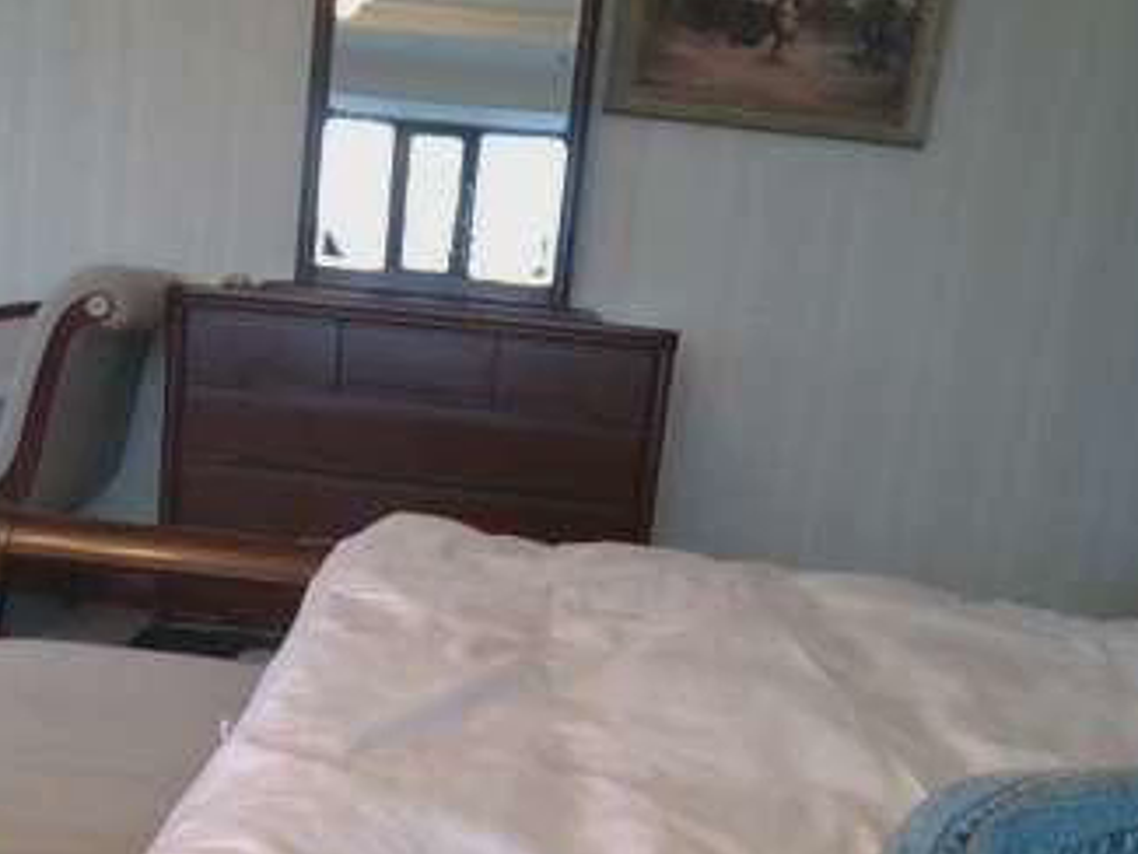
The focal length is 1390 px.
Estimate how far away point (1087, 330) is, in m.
3.591
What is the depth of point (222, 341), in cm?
318.5
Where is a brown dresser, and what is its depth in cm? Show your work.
Location: (323, 414)
Edge pixels: (169, 402), (661, 443)
Apparent size = √((661 − 169)² + (443 − 402)²) = 494 px
Real size ≈ 114.5 cm
Distance = focal length × real size ÷ apparent size = 1390 × 114.5 ÷ 494 = 322.2 cm
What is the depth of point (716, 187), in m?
3.543
